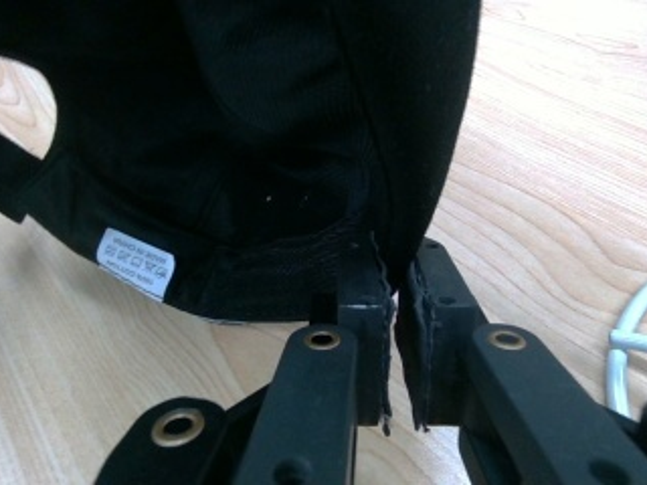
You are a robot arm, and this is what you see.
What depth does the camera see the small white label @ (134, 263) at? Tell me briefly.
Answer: In camera coordinates, the small white label @ (134, 263) has a depth of 171 mm.
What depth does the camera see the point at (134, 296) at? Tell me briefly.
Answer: In camera coordinates, the point at (134, 296) has a depth of 189 mm.
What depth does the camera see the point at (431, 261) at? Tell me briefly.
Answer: In camera coordinates, the point at (431, 261) has a depth of 92 mm.
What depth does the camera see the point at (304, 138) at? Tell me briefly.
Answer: In camera coordinates, the point at (304, 138) has a depth of 164 mm.
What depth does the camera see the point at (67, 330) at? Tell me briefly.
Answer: In camera coordinates, the point at (67, 330) has a depth of 183 mm.
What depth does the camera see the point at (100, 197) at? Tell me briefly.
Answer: In camera coordinates, the point at (100, 197) has a depth of 177 mm.
